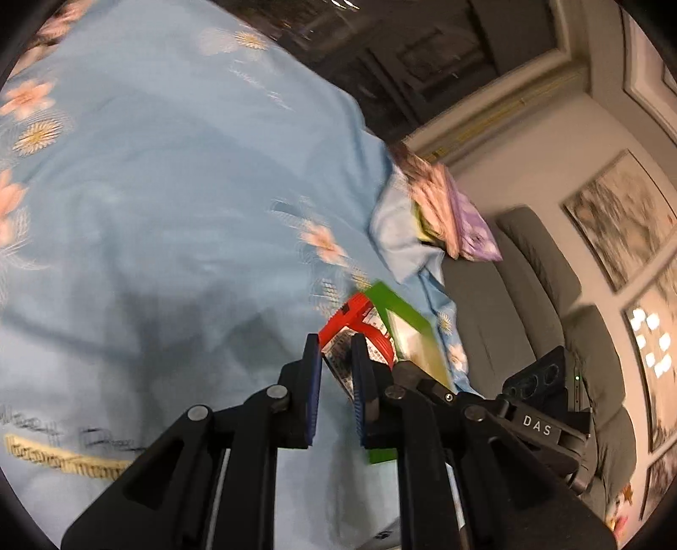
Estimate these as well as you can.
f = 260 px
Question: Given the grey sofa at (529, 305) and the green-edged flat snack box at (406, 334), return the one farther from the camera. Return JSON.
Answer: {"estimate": "grey sofa"}

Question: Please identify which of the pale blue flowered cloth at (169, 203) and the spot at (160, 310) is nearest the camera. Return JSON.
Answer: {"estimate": "spot at (160, 310)"}

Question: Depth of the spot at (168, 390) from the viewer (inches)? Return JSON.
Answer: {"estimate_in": 6.0}

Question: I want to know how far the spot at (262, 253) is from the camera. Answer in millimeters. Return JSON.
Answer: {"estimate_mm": 327}

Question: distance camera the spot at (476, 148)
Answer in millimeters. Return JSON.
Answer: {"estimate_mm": 1204}

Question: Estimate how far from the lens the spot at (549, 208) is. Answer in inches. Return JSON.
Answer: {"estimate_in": 39.7}

